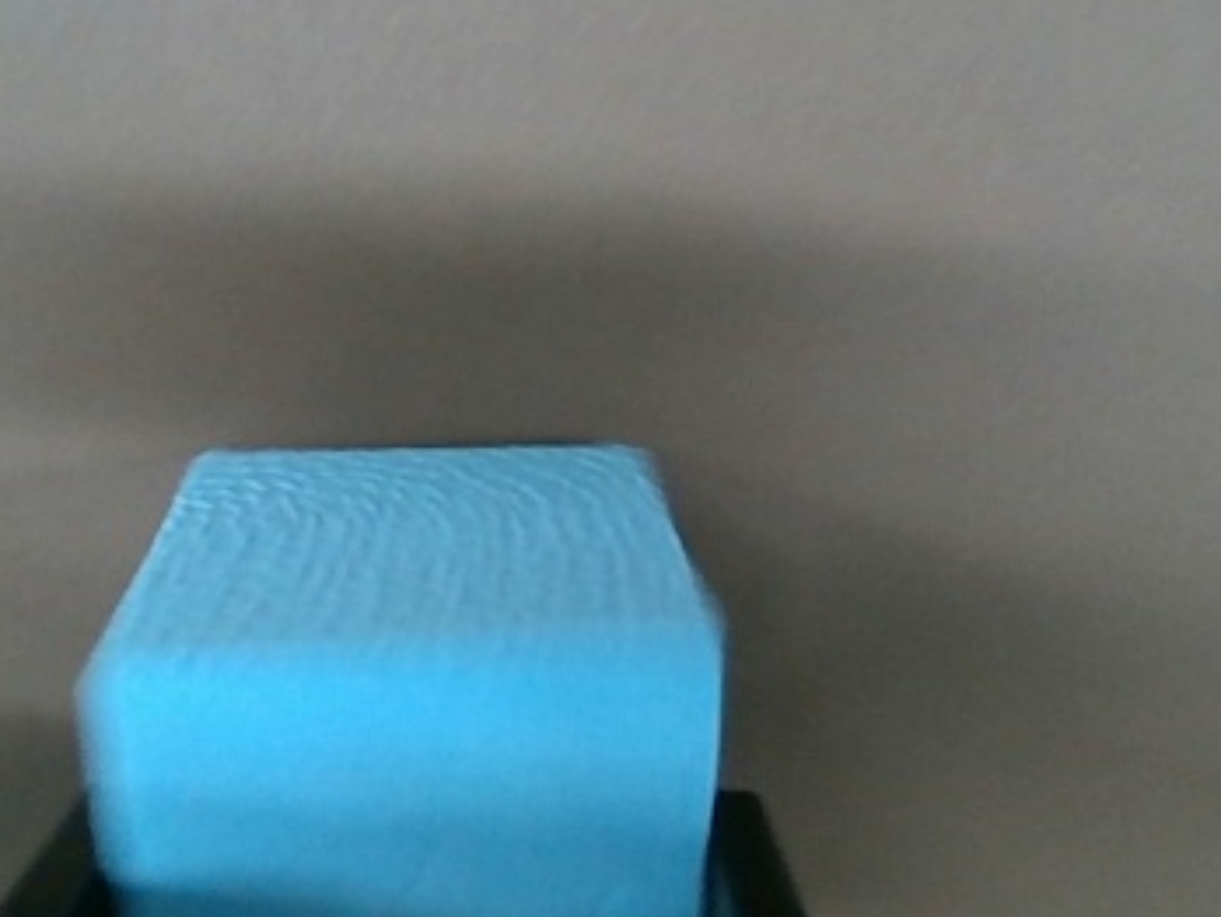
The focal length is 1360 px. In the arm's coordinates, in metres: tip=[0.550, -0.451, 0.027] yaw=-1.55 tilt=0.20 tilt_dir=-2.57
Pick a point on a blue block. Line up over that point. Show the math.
Blue block: at (404, 796)
Spot straight below the gripper: (422, 850)
Error right in the picture: about -0.002 m
Error up in the picture: about 0.025 m
Picture right, in the arm's axes = (cos(yaw), sin(yaw)) = (cos(-1.55), sin(-1.55)) = (0.021, -1.000)
Picture up, in the arm's axes = (-sin(yaw), cos(yaw)) = (1.000, 0.021)
Move = error right * picture right + error up * picture up = -0.002 * (0.021, -1.000) + 0.025 * (1.000, 0.021) = (0.025, 0.003) m
New position = tip + move = (0.550, -0.451) + (0.025, 0.003) = (0.575, -0.448) m
Length of the move = sqrt(0.025^2 + 0.003^2) = 0.025 m
Lined up before moving (within 0.02 m)? 0.025 >= 0.02, so no
